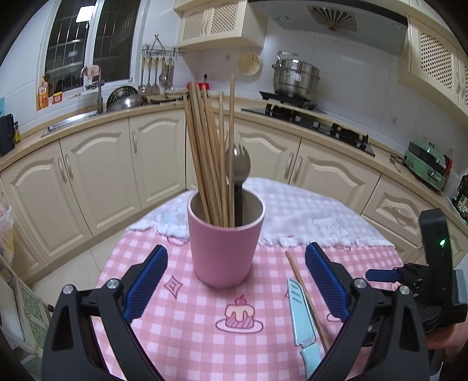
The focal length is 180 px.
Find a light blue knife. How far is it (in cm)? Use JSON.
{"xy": [304, 330], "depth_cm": 16.3}
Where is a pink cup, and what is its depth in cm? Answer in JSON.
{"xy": [223, 253], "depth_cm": 17.0}
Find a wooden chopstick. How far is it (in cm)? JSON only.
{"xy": [319, 326], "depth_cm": 16.6}
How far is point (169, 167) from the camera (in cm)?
125.6
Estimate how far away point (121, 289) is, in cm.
6.5
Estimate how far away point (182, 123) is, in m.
1.159
